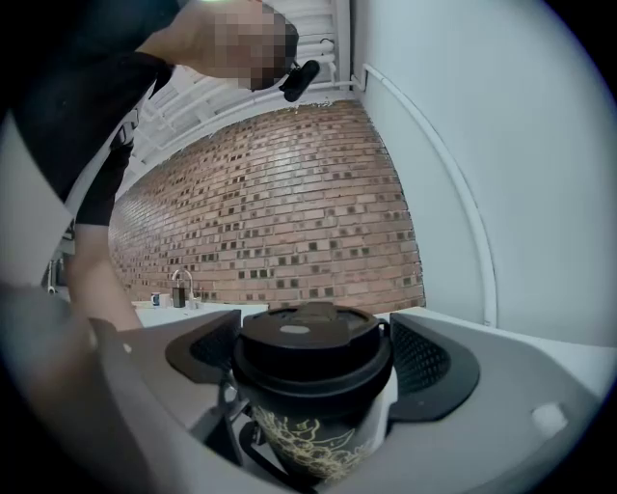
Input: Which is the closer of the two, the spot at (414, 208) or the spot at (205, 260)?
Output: the spot at (414, 208)
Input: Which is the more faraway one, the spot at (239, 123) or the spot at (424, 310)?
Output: the spot at (239, 123)
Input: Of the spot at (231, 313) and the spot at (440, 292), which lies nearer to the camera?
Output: the spot at (231, 313)
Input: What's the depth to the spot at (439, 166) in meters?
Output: 0.426 m
